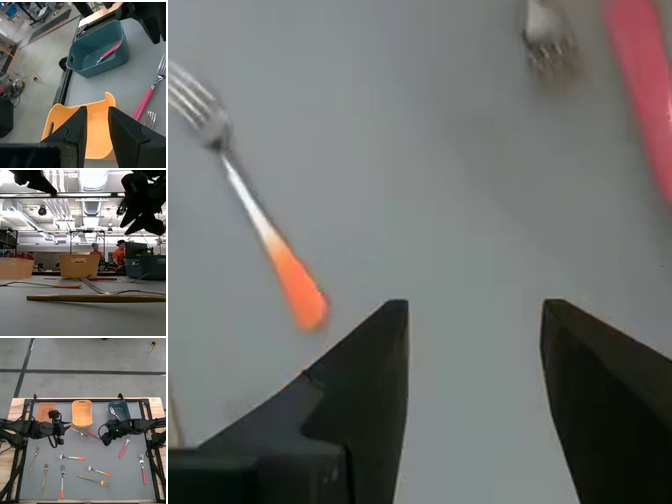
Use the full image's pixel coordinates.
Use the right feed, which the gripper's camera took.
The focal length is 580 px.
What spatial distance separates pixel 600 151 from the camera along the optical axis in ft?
0.76

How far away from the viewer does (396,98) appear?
0.29 meters

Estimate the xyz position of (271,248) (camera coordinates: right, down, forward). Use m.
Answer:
(-0.081, -0.002, 0.317)

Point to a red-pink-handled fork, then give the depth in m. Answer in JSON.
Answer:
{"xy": [662, 149], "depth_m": 0.212}

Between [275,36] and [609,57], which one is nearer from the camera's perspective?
[609,57]

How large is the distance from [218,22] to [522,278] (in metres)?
0.27

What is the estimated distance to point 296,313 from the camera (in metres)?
0.30

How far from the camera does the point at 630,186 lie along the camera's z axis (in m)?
0.23

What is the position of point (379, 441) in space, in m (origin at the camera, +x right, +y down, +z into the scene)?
(-0.005, 0.024, 0.073)

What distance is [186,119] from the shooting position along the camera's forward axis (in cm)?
37.1

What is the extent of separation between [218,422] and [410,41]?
0.23 meters

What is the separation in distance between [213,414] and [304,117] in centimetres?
17.3

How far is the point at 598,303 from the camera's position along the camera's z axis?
225 millimetres

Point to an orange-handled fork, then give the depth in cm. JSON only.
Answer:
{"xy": [239, 190], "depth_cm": 33.4}

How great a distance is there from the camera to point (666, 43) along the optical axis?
0.740 ft

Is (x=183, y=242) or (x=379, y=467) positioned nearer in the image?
(x=379, y=467)

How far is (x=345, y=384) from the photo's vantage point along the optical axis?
73 millimetres

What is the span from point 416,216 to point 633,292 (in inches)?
4.16

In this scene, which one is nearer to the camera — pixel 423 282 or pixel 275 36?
pixel 423 282
